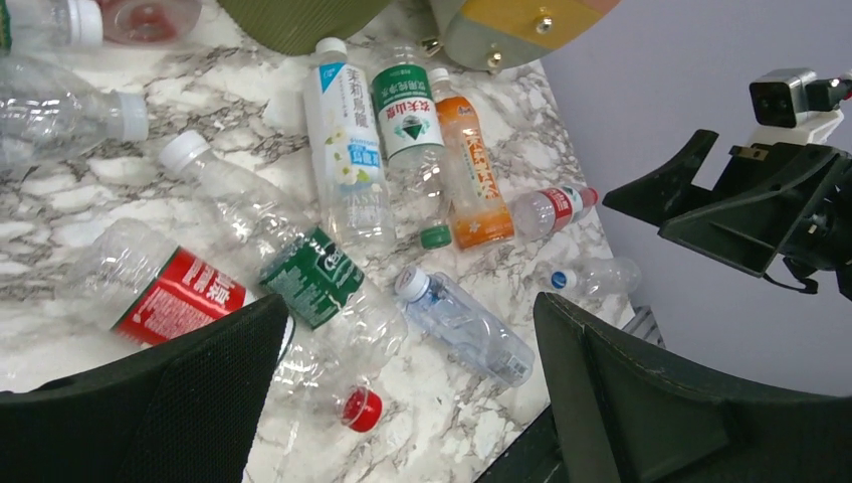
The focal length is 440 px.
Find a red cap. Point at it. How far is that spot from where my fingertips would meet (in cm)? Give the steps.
Where the fingertips would meet: pixel (408, 301), depth ≈ 14.9 cm
Red cap: pixel (362, 410), depth ≈ 33.2 cm
Ahead = object depth - fingertip depth = 33.2 - 14.9 = 18.3 cm
Right of the fingertips ≈ -4.4 cm
Down from the fingertips ≈ 10.6 cm
Distance = √(ahead² + right² + down²) = √(18.3² + (-4.4)² + 10.6²) = 21.6 cm
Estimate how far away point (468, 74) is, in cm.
64.3
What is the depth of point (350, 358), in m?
0.34
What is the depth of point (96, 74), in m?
0.31
